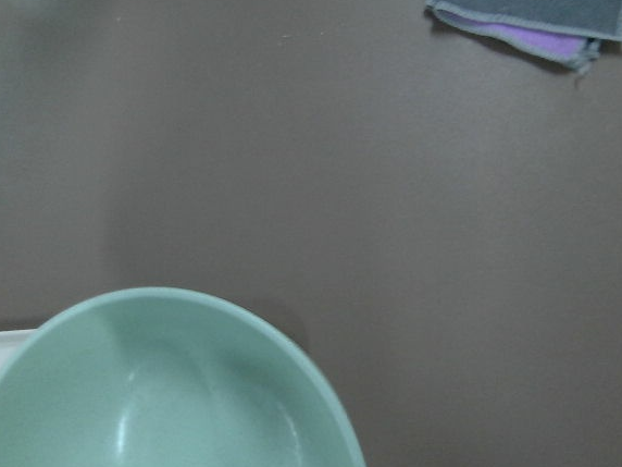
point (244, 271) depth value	366 mm
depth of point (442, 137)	352 mm
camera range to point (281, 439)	207 mm
